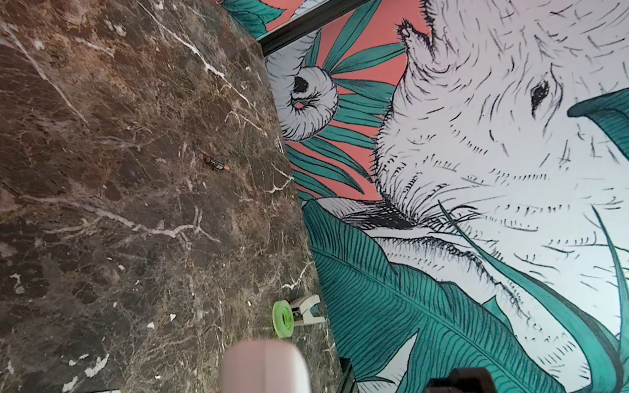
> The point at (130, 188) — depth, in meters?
0.288 meters.
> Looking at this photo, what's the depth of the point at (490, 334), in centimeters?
72.4 centimeters.
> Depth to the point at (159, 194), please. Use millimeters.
323 millimeters.
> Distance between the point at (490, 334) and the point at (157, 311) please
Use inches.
26.5 inches.
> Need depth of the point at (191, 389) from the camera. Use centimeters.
29.5 centimeters.
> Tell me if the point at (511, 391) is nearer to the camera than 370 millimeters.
No.
